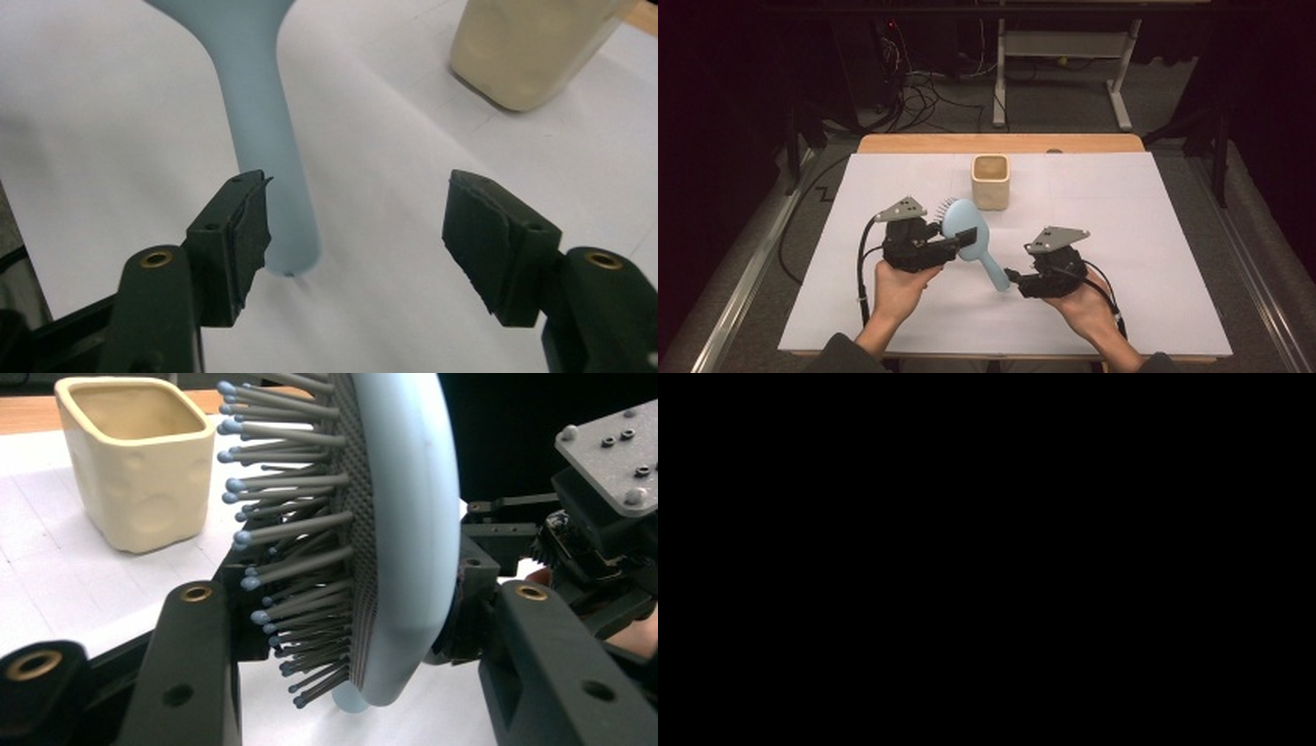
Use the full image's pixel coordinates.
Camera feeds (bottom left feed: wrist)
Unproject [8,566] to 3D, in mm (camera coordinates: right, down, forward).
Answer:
(-230, 5, 239)

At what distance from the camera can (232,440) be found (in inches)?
17.08

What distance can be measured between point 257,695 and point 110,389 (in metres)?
0.25

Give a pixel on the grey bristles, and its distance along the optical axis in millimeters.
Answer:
[293, 529], 75 millimeters

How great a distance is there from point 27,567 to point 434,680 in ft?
1.10

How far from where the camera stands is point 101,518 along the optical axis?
0.25 meters

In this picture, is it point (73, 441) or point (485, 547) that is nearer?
point (485, 547)

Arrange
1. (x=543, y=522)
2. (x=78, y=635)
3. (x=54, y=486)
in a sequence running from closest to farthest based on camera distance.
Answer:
(x=543, y=522) → (x=78, y=635) → (x=54, y=486)

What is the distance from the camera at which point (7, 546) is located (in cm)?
24.8

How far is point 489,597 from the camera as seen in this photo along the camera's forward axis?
0.09m

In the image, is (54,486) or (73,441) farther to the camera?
(54,486)

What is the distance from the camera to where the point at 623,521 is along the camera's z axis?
0.458 ft

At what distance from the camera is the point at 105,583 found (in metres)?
0.26

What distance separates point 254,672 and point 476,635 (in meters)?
0.20

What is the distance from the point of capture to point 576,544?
0.17 m

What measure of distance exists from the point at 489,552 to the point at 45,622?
0.959ft

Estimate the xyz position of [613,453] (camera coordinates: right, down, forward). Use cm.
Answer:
(12.2, -4.6, 14.4)

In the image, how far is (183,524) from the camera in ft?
0.93
